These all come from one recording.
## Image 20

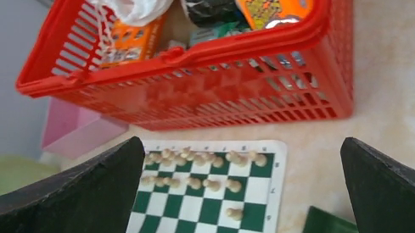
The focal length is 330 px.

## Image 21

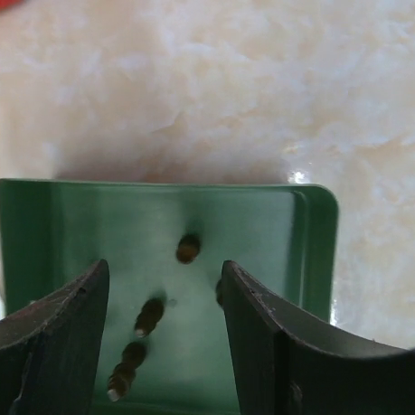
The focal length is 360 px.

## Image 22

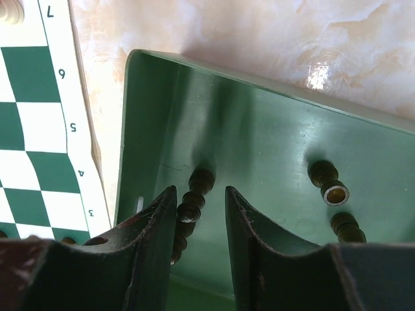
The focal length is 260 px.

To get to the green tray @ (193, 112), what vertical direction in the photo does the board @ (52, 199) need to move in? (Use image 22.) up
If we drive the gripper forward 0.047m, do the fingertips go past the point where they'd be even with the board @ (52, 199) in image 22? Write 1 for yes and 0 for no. 1
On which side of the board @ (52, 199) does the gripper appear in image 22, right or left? right
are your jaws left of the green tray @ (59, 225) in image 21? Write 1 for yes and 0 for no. 0
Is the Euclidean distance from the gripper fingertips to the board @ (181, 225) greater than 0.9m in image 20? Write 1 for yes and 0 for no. 0
